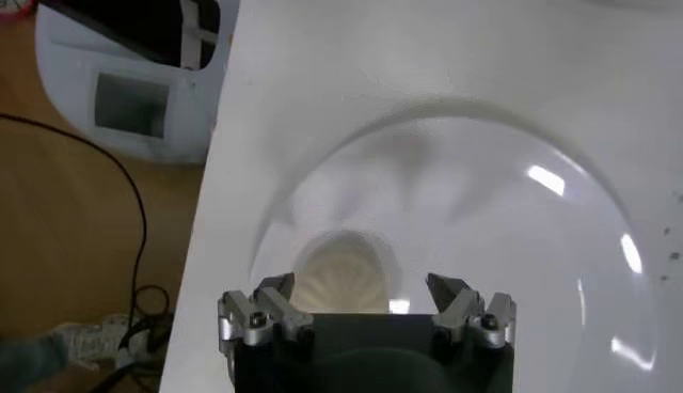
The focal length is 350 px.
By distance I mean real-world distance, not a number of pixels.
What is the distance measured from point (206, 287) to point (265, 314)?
16.0 centimetres

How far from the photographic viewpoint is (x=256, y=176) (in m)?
0.293

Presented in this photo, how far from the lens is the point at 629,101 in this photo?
295 mm

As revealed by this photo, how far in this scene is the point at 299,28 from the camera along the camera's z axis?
29.6cm

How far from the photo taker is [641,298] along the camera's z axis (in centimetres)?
27.7

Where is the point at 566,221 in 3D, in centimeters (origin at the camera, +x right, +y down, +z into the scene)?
(18.0, 1.9, 28.3)

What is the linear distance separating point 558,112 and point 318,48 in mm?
211

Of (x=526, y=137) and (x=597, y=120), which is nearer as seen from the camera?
(x=526, y=137)

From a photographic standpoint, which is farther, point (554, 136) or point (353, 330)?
point (554, 136)

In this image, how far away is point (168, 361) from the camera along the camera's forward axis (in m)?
0.287

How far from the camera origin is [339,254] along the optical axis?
0.879 feet

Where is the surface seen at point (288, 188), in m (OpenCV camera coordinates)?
(-0.048, -0.008, 0.293)

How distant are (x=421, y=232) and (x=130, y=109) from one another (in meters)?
0.811

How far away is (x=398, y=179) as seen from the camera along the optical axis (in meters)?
0.281

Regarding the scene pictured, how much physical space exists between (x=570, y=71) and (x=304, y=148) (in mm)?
236

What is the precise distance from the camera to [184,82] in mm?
801

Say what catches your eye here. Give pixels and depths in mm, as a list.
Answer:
- baozi [342, 274]: 246 mm

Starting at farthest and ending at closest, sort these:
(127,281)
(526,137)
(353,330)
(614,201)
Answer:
(127,281), (614,201), (526,137), (353,330)
